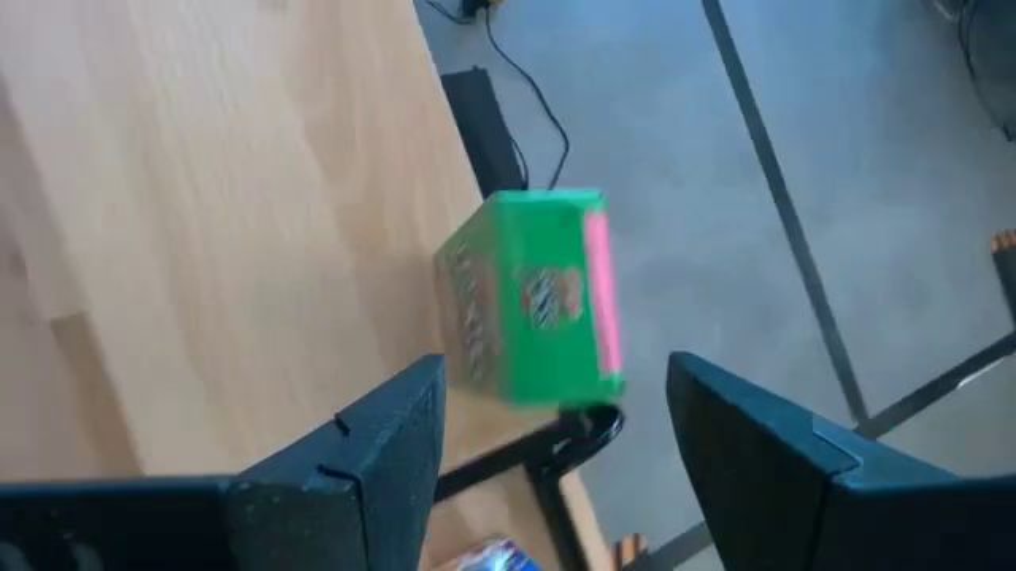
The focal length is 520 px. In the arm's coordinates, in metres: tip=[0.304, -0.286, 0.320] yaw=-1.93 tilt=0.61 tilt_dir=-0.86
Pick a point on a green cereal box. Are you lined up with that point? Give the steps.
Green cereal box: pixel (532, 298)
Going straight down, the gripper lands at: (431, 371)
Offset right in the image: about 0.012 m
Offset up in the image: about 0.024 m
Image right, in the arm's axes = (cos(yaw), sin(yaw)) = (cos(-1.93), sin(-1.93)) = (-0.352, -0.936)
Image up, in the arm's axes = (-sin(yaw), cos(yaw)) = (0.936, -0.352)
Move = offset right * image right + offset up * image up = 0.012 * (-0.352, -0.936) + 0.024 * (0.936, -0.352) = (0.018, -0.020) m
Target = tip + move = (0.304, -0.286) + (0.018, -0.020) = (0.322, -0.306) m
Distance to move = sqrt(0.018^2 + (-0.020)^2) = 0.027 m
Lined up (within 0.02 m)? 0.027 >= 0.02, so no
